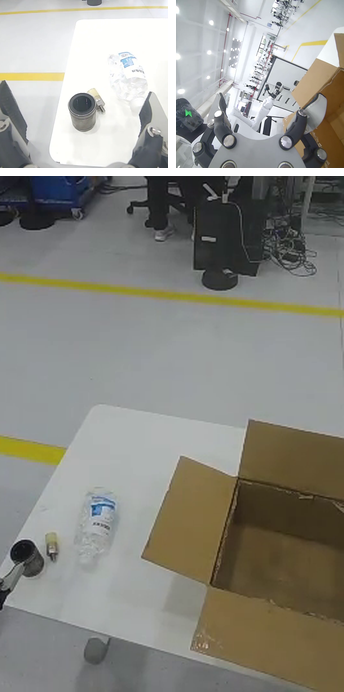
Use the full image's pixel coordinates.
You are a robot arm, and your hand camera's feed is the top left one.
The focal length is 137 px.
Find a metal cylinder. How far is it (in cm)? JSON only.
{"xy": [83, 114], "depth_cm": 23.6}
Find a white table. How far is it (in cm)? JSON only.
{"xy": [165, 35], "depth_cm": 50.7}
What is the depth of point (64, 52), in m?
1.481
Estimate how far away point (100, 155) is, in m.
0.255
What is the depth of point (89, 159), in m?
0.250
